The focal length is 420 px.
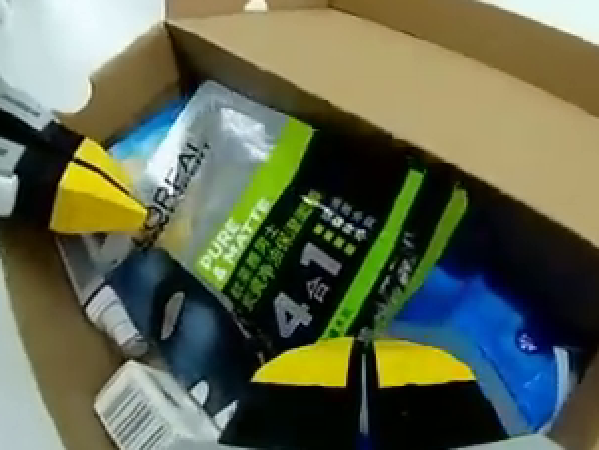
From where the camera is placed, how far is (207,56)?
0.218 meters

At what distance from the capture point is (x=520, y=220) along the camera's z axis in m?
0.112

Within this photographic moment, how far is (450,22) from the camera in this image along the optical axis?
247 millimetres

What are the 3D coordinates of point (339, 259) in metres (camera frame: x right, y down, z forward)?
(0.013, 0.012, 0.144)

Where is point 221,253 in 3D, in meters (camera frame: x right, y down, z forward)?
(-0.031, 0.012, 0.168)

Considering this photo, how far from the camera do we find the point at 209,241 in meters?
0.174

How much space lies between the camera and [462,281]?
139mm

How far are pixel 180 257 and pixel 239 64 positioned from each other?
9.6 cm

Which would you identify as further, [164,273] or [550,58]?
[550,58]

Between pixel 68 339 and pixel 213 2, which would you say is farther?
pixel 213 2

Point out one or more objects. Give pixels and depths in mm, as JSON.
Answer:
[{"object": "silver-green pouch", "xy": [291, 235], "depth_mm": 156}]

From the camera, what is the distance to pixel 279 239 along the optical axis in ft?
0.516

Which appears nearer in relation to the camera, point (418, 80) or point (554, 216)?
point (554, 216)

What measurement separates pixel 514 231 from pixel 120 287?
0.181m

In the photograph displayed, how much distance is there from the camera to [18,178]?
15.0 centimetres

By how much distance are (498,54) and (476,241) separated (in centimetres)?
16.3

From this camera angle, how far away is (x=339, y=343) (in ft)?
0.371

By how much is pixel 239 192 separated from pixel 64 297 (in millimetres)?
122
